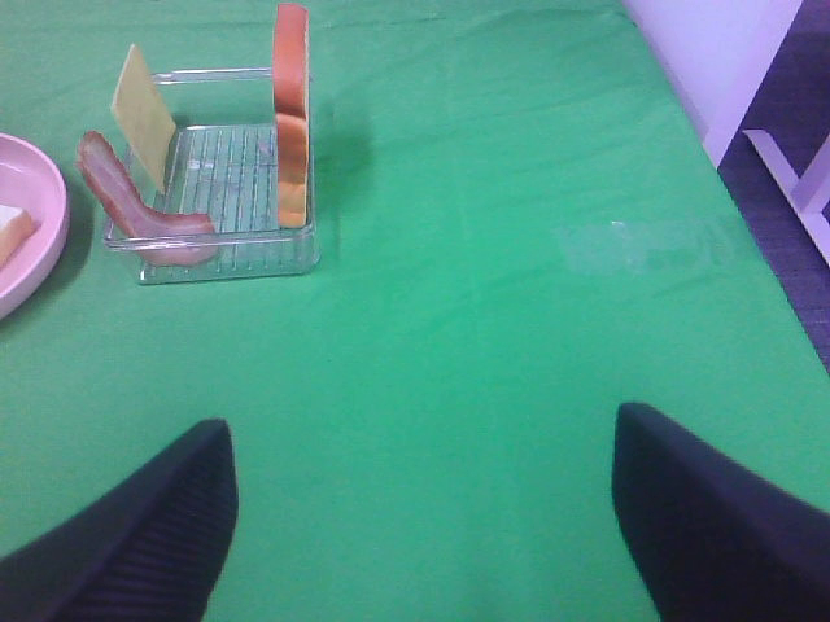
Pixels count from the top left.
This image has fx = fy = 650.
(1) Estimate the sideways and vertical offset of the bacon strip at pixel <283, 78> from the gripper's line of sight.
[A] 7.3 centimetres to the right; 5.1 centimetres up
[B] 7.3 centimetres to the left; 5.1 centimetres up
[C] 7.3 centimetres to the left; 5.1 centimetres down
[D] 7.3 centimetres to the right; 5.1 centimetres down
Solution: B
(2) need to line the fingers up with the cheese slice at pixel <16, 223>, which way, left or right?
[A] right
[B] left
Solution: B
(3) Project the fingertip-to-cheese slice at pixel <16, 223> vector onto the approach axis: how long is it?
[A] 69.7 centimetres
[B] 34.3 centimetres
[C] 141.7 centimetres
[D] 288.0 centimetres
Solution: B
